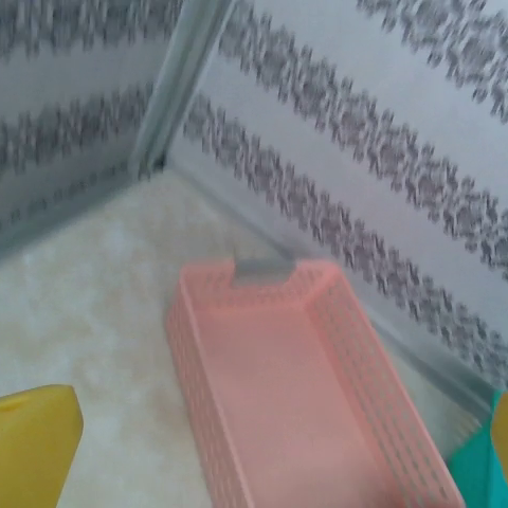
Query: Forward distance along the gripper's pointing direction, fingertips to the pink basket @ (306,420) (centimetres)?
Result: 25.1
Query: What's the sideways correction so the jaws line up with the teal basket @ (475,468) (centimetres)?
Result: right 20.2
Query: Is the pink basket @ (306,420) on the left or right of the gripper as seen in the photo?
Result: right
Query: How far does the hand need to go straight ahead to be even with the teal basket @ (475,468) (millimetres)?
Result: 229
